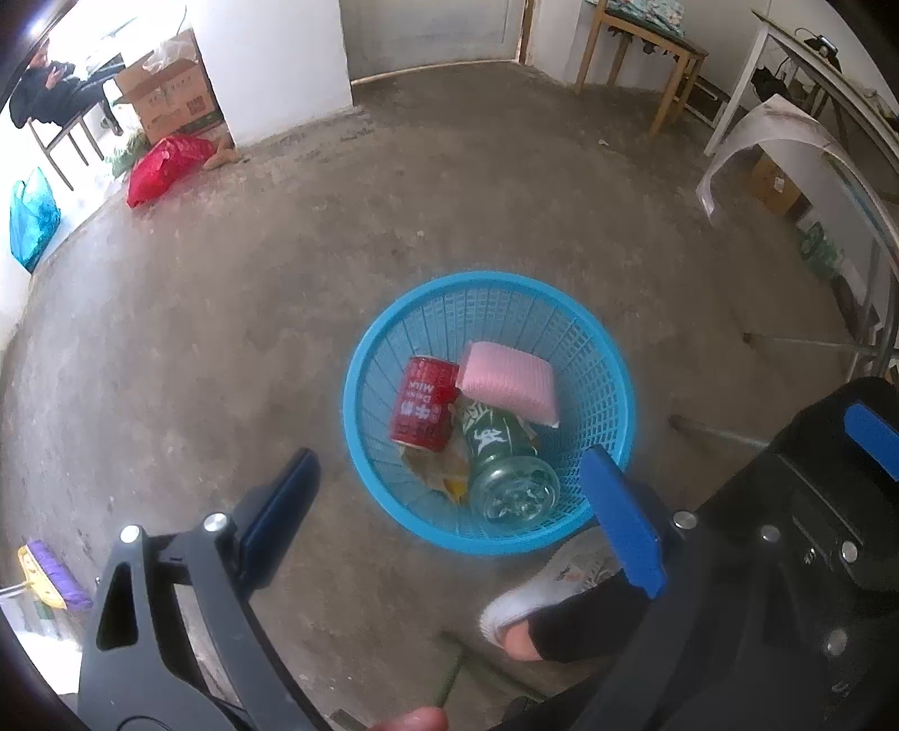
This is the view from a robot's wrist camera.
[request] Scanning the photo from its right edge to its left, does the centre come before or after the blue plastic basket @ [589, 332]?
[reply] after
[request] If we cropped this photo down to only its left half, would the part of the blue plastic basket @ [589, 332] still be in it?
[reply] no
